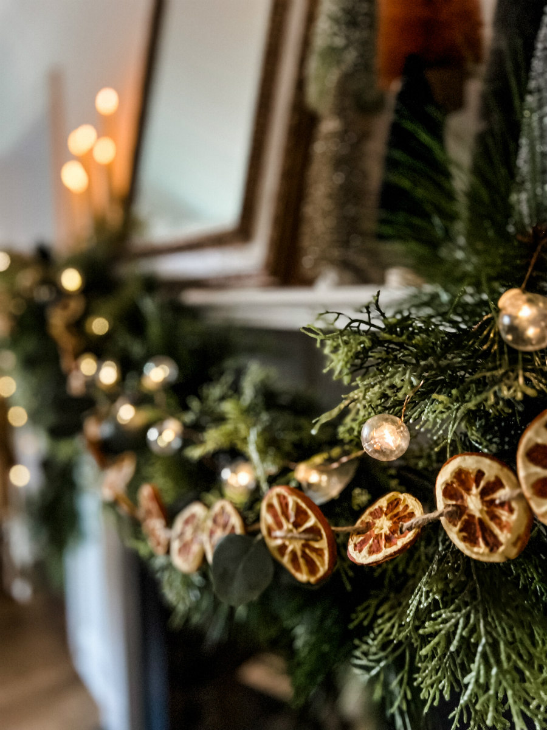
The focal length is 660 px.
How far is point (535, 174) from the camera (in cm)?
48.7
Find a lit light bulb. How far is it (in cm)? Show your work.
Pixel: (324, 477)
Opposite edges: (296, 480), (354, 474)
Size in pixels = sqrt((354 - 296)^2 + (480 - 474)^2) = 58 px
Actual size: about 4.3 cm
Depth = focal length * actual size / size in pixels = 660 * 4.3 / 58 = 48.9 cm
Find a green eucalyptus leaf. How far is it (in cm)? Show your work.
Pixel: (241, 569)
Opposite edges: (234, 605), (247, 535)
Size in pixels = sqrt((247 - 234)^2 + (605 - 535)^2) = 71 px
Actual size: about 5.1 cm
Depth = focal length * actual size / size in pixels = 660 * 5.1 / 71 = 47.4 cm
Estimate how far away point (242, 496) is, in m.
0.557
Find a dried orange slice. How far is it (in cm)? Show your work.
Pixel: (484, 507)
Opposite edges: (457, 455), (510, 558)
Size in pixels = sqrt((510 - 457)^2 + (558 - 455)^2) = 116 px
Actual size: about 6.6 cm
Depth = focal length * actual size / size in pixels = 660 * 6.6 / 116 = 37.6 cm
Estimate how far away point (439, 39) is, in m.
0.563
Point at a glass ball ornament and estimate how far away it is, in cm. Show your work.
Pixel: (385, 437)
Opposite edges: (363, 426), (406, 449)
Size in pixels = sqrt((406 - 363)^2 + (449 - 426)^2) = 49 px
Actual size: about 2.9 cm
Depth = focal length * actual size / size in pixels = 660 * 2.9 / 49 = 39.1 cm
